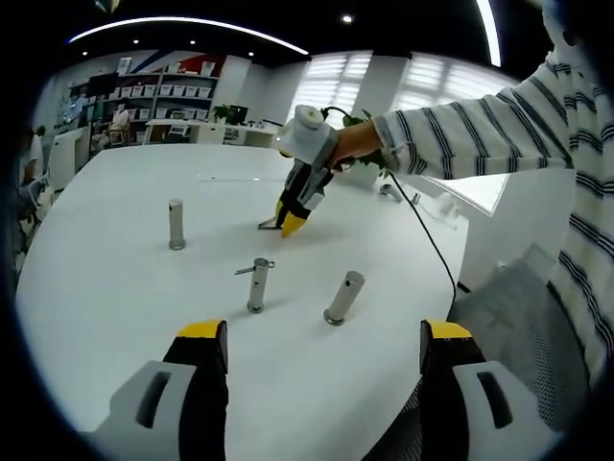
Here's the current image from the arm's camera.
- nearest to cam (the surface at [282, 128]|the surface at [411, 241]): surface at [282, 128]
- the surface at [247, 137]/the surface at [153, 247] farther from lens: surface at [247, 137]
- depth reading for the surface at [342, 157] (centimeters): 27.6
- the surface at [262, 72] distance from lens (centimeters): 400.0
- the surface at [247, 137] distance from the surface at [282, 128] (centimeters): 402.7
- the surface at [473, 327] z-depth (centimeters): 22.9
